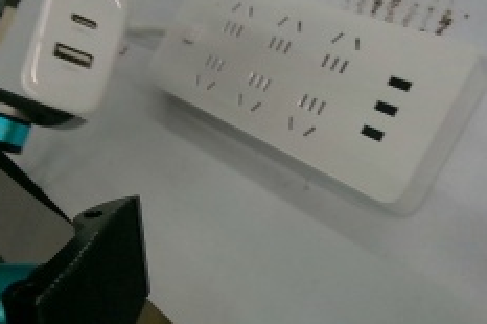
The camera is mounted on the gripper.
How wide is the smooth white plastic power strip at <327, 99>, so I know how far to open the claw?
8.4 centimetres, roughly.

